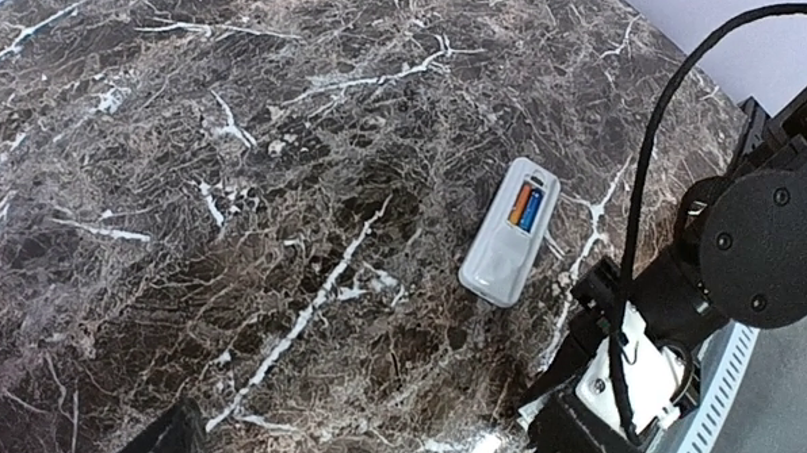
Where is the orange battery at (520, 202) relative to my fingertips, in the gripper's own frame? Right by 12.2cm, down by 7.7cm, forward by 25.9cm.
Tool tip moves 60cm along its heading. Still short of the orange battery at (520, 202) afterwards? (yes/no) No.
